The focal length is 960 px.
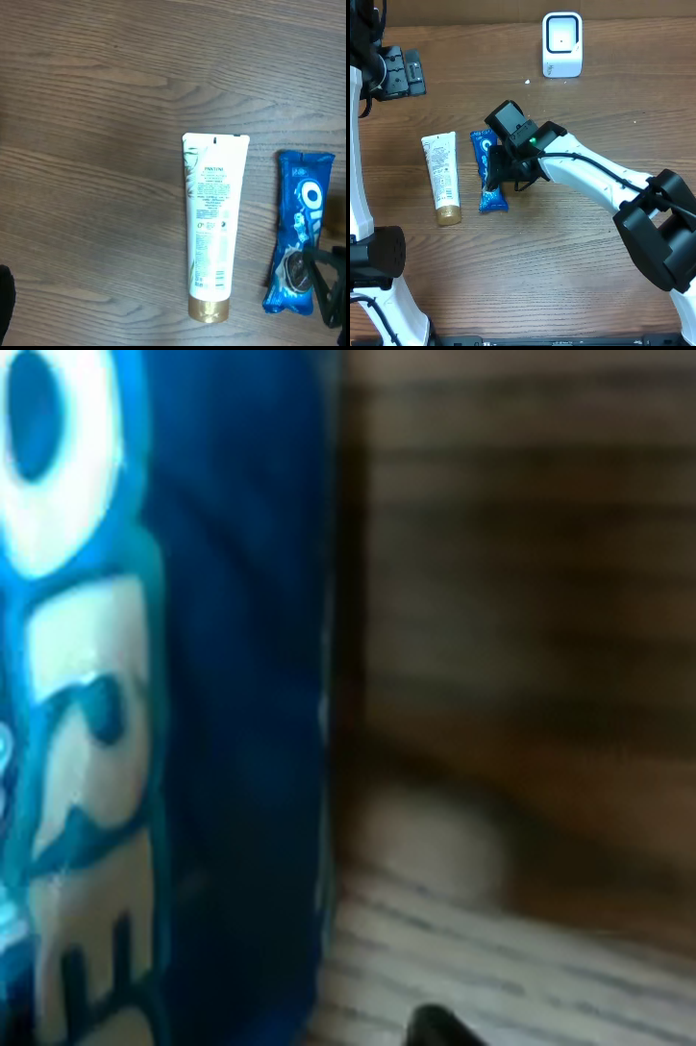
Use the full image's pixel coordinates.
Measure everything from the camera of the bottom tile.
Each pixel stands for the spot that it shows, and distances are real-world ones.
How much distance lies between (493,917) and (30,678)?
0.207ft

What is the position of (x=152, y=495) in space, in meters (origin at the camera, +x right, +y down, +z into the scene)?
(-0.018, -0.018, 0.085)

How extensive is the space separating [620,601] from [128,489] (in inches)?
2.13

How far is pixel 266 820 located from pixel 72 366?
4.8cm

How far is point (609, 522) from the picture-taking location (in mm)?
106

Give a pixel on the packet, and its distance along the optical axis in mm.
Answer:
[128, 622], 84 mm

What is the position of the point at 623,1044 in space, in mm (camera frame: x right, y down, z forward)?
(31, 40, 116)

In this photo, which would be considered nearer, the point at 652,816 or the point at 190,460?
the point at 190,460

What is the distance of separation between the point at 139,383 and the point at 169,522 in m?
0.012

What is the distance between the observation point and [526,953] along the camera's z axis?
4.61 inches

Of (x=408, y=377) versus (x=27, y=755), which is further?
(x=408, y=377)

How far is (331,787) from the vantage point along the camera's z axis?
120 millimetres

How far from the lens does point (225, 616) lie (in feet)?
0.301

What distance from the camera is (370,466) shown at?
112 mm

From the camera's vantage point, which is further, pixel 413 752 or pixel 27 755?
pixel 413 752

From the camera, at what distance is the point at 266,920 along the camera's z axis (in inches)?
3.97

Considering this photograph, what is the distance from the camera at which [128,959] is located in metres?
0.087

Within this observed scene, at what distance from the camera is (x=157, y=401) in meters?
0.084
